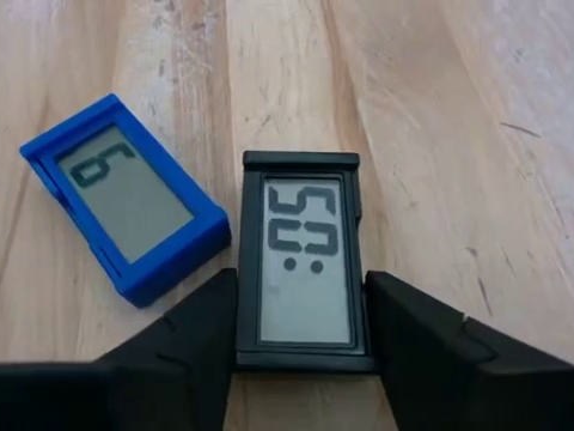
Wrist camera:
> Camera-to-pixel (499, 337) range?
0.068 m
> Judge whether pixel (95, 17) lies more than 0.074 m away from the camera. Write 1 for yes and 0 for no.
1
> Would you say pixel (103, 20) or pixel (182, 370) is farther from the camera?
pixel (103, 20)
